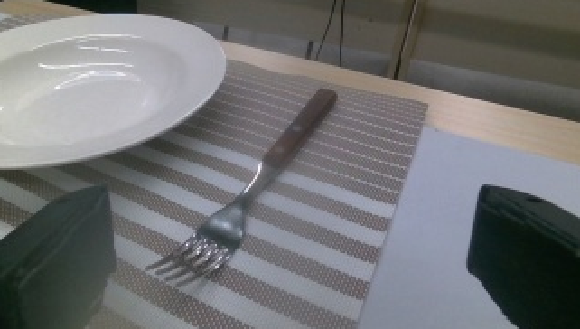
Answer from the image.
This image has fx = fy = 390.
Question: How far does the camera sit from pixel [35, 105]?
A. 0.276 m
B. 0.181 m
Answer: A

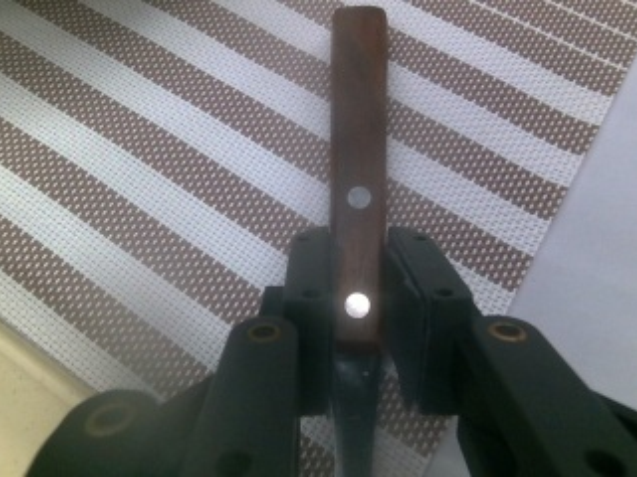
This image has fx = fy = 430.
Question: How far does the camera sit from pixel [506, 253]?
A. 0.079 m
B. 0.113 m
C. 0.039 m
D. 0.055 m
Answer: B

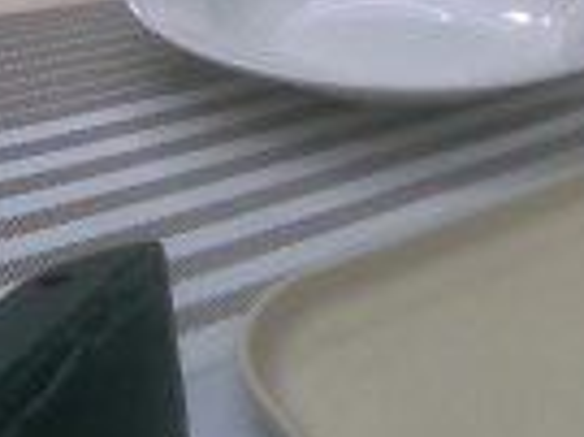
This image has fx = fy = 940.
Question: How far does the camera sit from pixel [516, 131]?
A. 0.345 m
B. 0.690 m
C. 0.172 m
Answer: A

